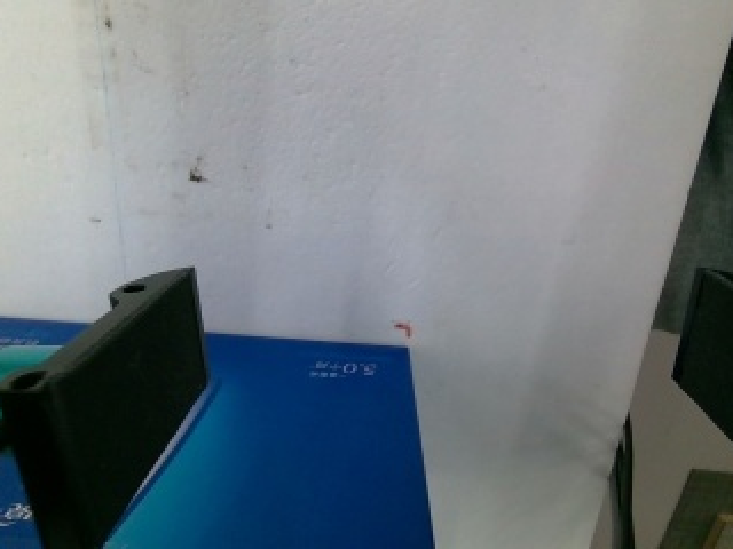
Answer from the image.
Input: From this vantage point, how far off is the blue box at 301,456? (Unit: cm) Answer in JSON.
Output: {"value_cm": 19.4}
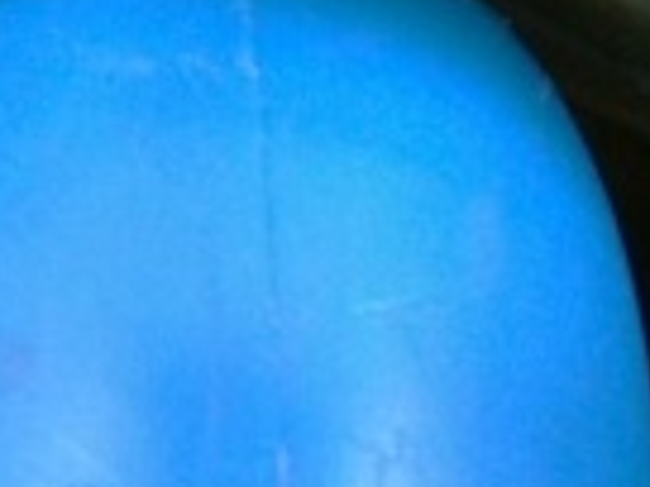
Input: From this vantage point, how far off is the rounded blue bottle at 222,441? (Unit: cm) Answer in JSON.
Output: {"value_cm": 6.4}
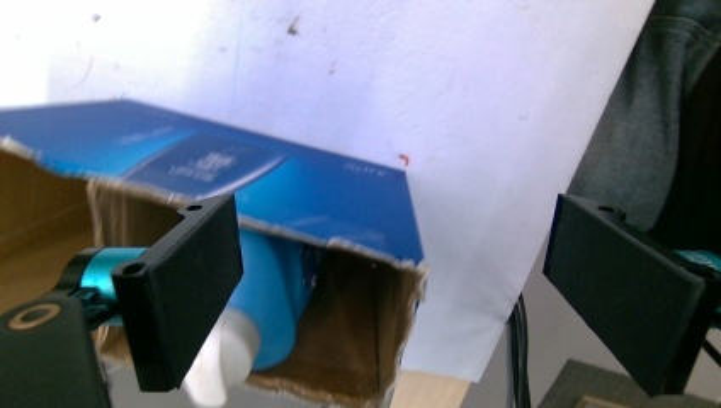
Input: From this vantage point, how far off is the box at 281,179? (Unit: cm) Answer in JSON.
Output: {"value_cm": 22.5}
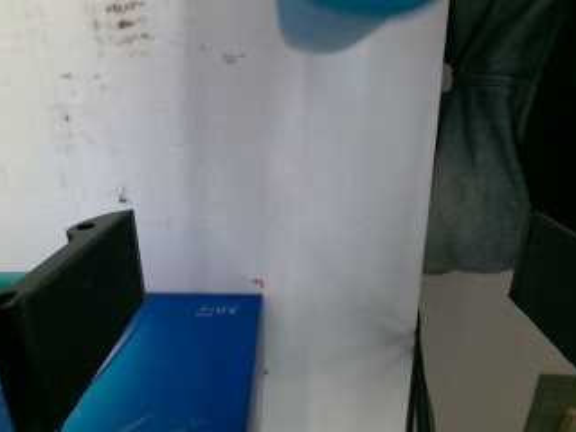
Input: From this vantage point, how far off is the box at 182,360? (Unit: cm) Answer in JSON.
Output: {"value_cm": 26.5}
